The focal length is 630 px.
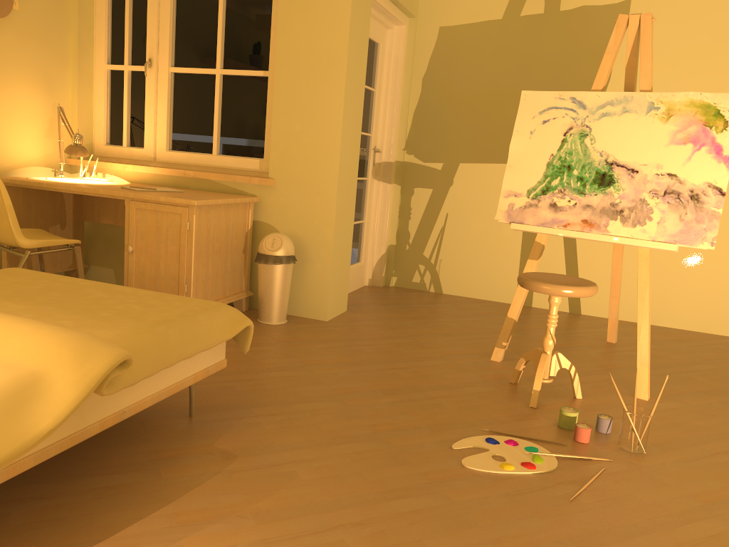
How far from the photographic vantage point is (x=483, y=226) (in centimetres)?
490

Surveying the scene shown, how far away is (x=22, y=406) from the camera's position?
146 cm

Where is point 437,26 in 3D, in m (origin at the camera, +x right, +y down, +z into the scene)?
(0.56, -1.88, 4.81)

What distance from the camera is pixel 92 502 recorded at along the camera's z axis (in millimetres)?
1757

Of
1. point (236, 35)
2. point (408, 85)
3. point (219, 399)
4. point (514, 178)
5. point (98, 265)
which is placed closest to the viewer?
point (219, 399)

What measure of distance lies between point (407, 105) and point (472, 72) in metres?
0.55

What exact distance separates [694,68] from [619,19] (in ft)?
4.83

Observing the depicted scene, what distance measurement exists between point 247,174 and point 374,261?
4.68ft

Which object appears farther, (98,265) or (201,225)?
(98,265)

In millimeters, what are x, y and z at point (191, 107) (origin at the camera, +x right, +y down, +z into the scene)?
(-1147, -1105, 4196)

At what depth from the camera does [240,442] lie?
7.20ft

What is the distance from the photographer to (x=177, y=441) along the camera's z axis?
216cm

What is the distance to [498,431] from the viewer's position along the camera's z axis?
2.45 meters

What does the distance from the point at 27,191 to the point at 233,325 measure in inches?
92.5

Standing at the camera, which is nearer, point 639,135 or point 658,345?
point 639,135

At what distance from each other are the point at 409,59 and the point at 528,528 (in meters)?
3.89

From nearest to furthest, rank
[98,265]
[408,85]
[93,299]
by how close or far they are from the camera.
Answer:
[93,299] < [98,265] < [408,85]

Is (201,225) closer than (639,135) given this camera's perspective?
No

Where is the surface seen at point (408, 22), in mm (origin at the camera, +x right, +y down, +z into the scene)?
(336, -1924, 4840)

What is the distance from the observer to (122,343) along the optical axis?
72.1 inches

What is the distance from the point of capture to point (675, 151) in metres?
2.96

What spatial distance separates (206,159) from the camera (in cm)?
418

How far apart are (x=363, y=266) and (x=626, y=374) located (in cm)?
227
